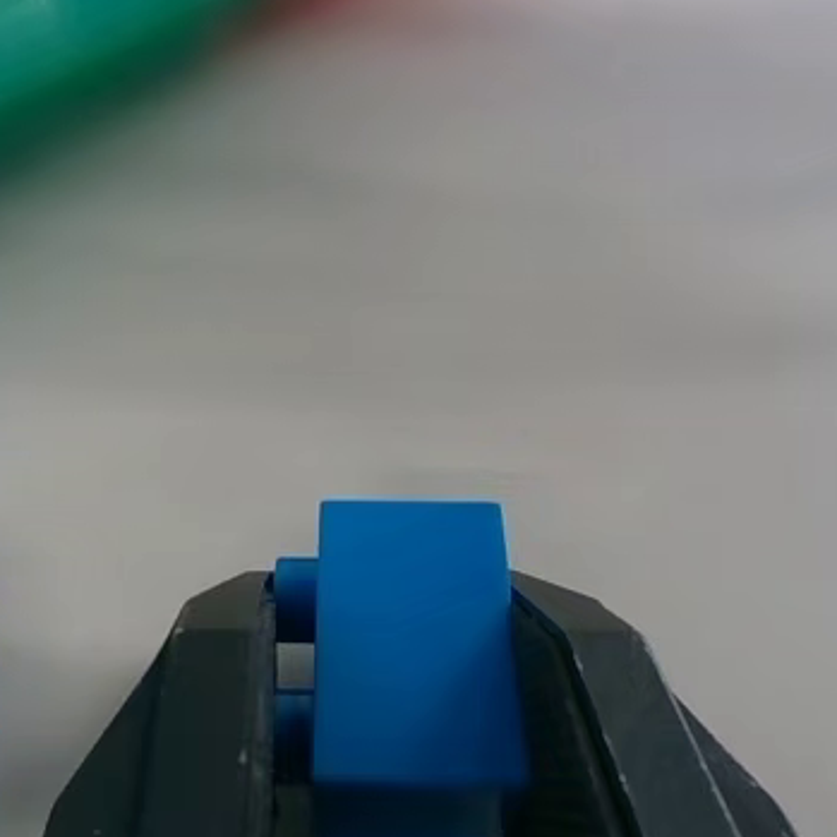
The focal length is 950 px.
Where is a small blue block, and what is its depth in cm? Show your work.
Location: (406, 660)
Opposite edges: (314, 674), (515, 670)
Apparent size = sqrt((515 - 314)^2 + (674 - 670)^2) = 201 px
Actual size: about 1.7 cm
Depth = focal length * actual size / apparent size = 950 * 1.7 / 201 = 8.0 cm
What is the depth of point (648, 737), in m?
0.07
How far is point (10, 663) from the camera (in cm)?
11.1
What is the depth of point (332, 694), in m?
0.08
